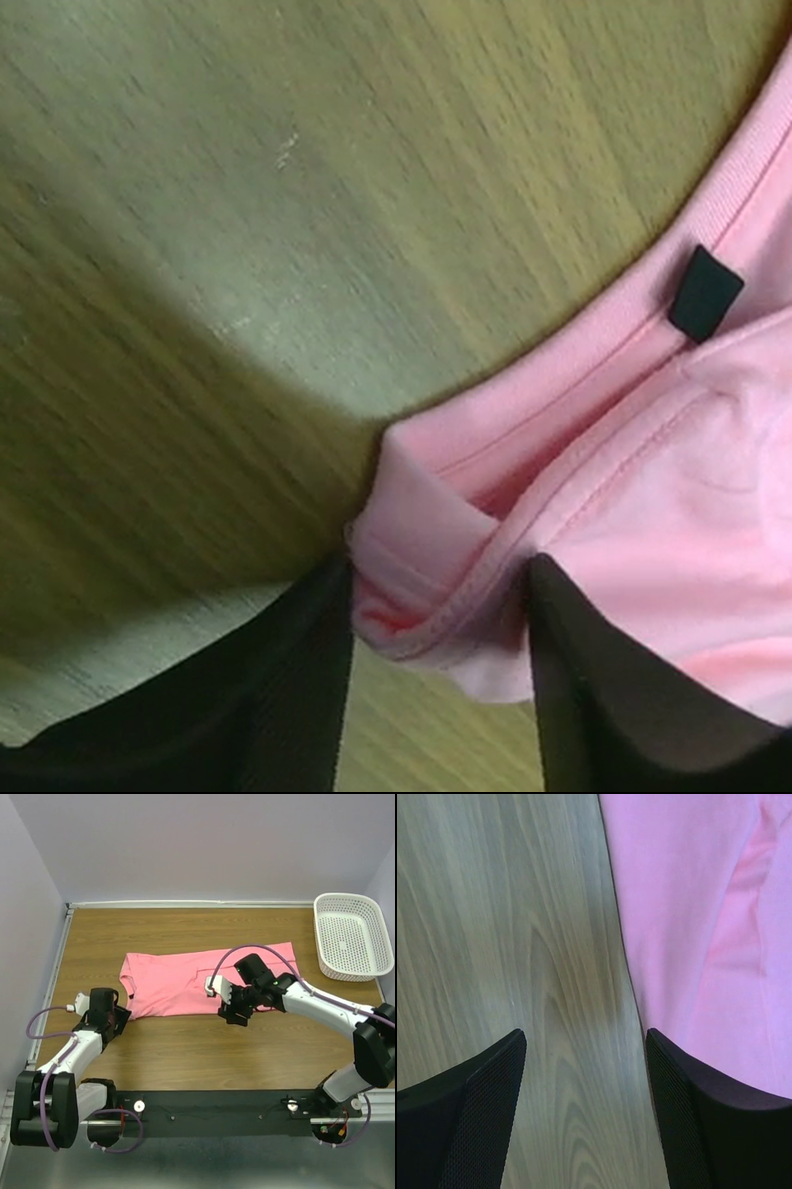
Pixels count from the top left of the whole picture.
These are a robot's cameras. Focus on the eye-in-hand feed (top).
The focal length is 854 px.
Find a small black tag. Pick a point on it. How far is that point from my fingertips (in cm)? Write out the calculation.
Where the fingertips would meet: pixel (438, 564), depth ~ 14.9 cm
Small black tag: pixel (708, 292), depth ~ 16.9 cm
Ahead = object depth - fingertip depth = 16.9 - 14.9 = 2.0 cm
Right of the fingertips ~ 5.3 cm
Down from the fingertips ~ -5.2 cm
Distance = sqrt(ahead**2 + right**2 + down**2) = sqrt(2.0**2 + 5.3**2 + (-5.2)**2) = 7.7 cm
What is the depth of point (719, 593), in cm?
20.8
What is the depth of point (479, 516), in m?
0.153
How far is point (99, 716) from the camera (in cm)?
8.1
